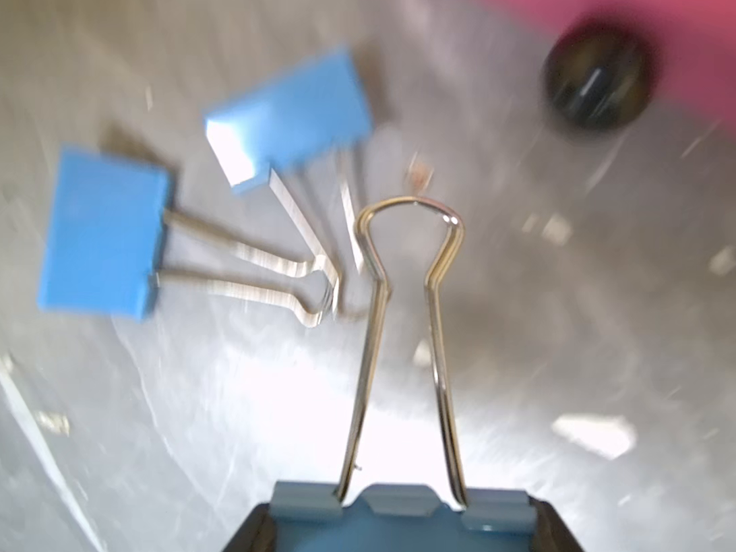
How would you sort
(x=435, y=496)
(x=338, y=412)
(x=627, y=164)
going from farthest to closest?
(x=338, y=412) → (x=627, y=164) → (x=435, y=496)

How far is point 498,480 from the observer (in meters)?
0.160

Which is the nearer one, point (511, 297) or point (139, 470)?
point (511, 297)

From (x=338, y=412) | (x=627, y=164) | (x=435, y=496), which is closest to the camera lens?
(x=435, y=496)

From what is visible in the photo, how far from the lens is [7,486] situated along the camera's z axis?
189 millimetres

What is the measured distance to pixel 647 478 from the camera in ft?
0.501

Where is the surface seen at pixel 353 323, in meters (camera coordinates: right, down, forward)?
(-0.004, 0.016, 0.163)

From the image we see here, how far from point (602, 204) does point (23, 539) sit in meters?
0.249

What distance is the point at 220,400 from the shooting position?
173 millimetres

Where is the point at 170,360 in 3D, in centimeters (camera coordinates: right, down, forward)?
(-7.3, 3.0, 17.5)

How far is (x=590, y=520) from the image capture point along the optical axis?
156mm

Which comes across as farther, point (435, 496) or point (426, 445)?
point (426, 445)

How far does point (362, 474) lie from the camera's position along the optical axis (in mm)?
167

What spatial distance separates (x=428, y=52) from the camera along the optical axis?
15.2 centimetres

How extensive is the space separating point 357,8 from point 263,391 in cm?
13.0

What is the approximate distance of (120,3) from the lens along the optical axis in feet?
0.546

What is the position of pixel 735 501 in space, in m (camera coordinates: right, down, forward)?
(0.125, 0.071, 0.149)

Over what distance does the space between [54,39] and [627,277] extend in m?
0.218

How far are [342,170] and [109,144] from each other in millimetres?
87

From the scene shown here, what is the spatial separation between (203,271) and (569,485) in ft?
0.487

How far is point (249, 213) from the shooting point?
0.166 meters

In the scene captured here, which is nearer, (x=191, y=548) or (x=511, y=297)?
(x=511, y=297)

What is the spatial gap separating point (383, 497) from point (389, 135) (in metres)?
0.107
